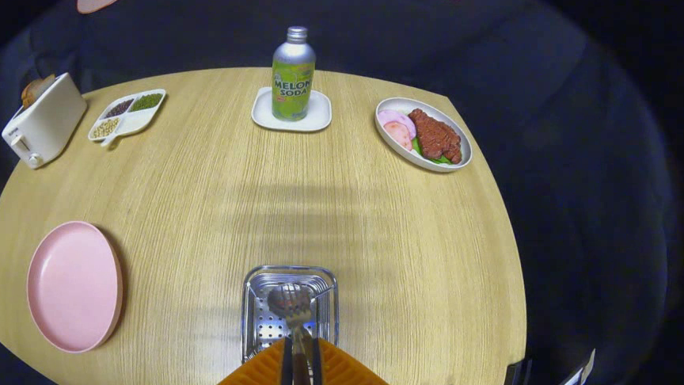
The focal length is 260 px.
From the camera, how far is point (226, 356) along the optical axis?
8.05 inches

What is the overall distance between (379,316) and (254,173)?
277 mm

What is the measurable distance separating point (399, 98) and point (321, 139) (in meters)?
0.208

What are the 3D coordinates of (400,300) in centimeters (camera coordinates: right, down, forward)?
(7.7, 14.7, 28.6)

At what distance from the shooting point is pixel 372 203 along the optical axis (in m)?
0.365

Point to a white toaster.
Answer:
(44,120)

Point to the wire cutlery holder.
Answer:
(252, 314)

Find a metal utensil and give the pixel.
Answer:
(300, 339)

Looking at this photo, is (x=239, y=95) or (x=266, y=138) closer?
(x=266, y=138)

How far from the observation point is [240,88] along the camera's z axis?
48.9cm

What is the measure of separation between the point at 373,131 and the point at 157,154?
14.64 inches

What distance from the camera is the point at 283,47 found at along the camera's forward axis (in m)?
0.310

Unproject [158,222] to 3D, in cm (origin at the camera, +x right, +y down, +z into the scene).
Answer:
(-24.1, 3.5, 28.1)

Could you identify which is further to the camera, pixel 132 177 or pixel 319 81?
pixel 319 81

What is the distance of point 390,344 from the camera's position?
0.816 feet

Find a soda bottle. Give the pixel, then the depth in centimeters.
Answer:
[293,74], 33.7 centimeters

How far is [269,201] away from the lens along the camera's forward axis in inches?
13.17

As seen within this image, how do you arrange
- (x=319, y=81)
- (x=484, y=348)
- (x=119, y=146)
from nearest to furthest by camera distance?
1. (x=484, y=348)
2. (x=119, y=146)
3. (x=319, y=81)

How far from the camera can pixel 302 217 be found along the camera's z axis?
0.329 metres

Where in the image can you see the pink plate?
(73, 286)

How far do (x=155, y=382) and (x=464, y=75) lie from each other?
0.975 metres

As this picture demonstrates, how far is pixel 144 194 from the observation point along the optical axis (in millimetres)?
300
